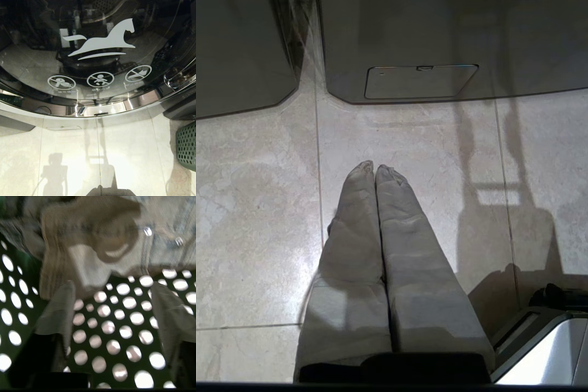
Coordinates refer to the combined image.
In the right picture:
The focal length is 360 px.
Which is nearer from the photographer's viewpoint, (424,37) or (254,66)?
(424,37)

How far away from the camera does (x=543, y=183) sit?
0.684 meters

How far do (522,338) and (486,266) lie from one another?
9.59 inches

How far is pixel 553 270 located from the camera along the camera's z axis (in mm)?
663

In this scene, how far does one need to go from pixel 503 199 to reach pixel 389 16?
38.9 cm

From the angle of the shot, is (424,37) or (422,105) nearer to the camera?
(424,37)

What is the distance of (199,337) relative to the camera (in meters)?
0.564

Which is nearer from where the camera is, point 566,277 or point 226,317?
point 226,317

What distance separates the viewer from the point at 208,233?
58.8 cm

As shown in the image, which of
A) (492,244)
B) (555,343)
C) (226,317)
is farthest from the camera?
(492,244)

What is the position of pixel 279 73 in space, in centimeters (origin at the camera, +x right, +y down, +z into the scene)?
(-17.7, -19.2, 54.3)

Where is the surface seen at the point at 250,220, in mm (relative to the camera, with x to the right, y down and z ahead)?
(-248, 42, 602)

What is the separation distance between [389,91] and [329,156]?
15.2 cm

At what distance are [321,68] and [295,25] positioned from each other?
0.277ft

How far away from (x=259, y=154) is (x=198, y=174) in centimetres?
11.4

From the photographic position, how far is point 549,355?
39.2 cm

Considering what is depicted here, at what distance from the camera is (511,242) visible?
2.167 ft

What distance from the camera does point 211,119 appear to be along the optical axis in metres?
0.613

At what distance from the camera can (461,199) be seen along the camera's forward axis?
0.660 meters

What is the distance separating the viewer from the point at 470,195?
663 millimetres

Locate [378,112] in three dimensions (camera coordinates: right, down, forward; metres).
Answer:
(-0.027, -0.152, 0.661)

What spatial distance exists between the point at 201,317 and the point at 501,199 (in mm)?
560

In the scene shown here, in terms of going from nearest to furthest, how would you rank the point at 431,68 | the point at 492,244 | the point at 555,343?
1. the point at 555,343
2. the point at 431,68
3. the point at 492,244
